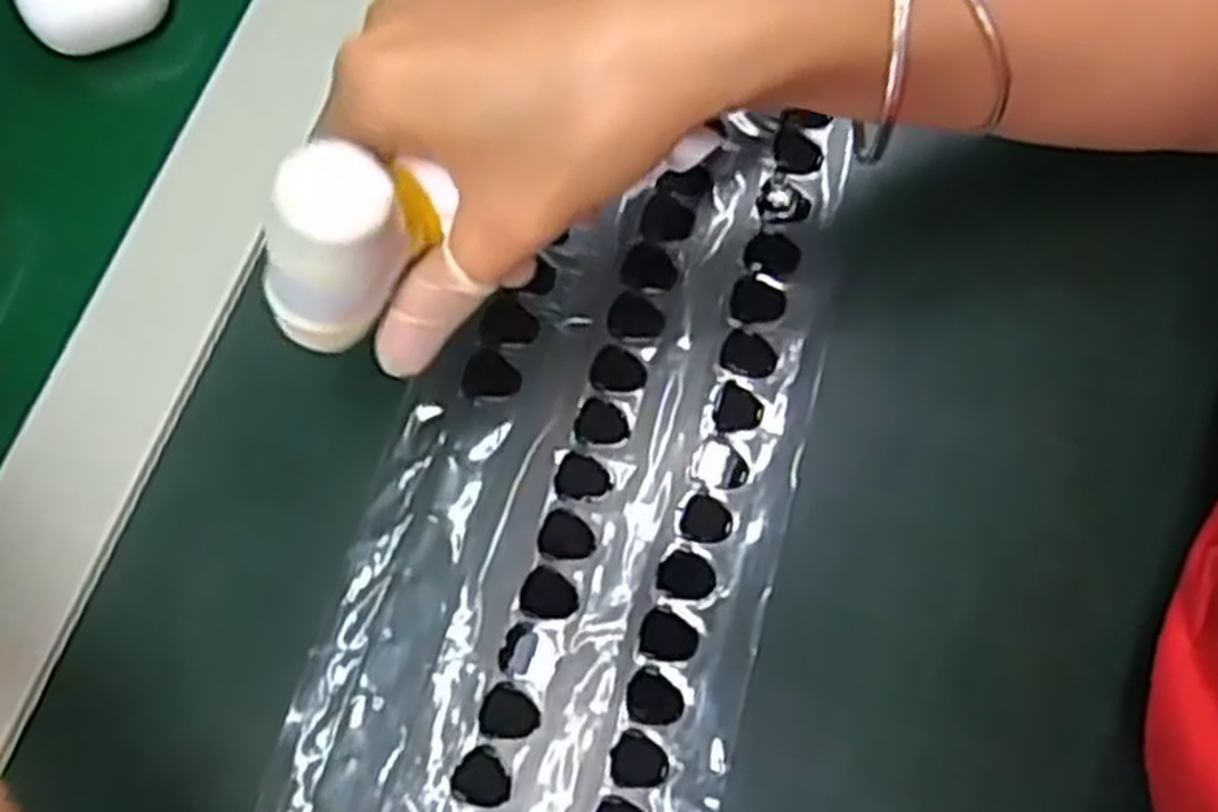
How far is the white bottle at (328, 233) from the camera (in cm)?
24.6
